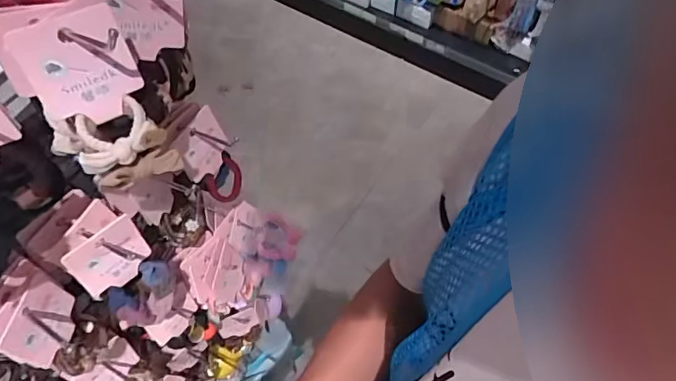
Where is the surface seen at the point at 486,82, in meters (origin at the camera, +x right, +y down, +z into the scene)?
(0.682, -0.498, 2.142)

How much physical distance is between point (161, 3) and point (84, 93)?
75 millimetres

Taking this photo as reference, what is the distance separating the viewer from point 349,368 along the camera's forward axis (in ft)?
1.54

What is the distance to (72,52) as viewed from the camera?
256 millimetres

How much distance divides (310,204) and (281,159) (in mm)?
378

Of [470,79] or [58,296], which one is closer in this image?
[58,296]

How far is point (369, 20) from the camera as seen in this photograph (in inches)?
89.55

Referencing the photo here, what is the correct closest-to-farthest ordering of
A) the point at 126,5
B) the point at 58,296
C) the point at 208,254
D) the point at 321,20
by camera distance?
the point at 126,5, the point at 58,296, the point at 208,254, the point at 321,20

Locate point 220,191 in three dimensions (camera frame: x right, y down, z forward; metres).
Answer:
(-0.118, 0.001, 0.467)

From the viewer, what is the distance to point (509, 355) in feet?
0.88

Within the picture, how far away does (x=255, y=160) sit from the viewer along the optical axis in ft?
6.89

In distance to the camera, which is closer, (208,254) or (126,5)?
(126,5)

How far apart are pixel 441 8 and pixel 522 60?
0.44 metres

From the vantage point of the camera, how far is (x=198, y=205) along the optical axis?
0.54 meters

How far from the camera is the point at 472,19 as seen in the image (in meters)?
2.06

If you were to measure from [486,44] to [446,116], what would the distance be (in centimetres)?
37.6

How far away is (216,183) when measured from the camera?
1.521ft

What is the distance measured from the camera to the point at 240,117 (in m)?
2.12

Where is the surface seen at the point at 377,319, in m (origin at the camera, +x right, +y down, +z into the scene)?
(0.041, 0.134, 0.485)

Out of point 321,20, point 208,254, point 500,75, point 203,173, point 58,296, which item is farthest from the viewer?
point 321,20

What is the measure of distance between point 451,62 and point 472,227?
2.01 metres

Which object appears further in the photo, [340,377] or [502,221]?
[340,377]

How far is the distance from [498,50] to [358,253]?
1.15 metres
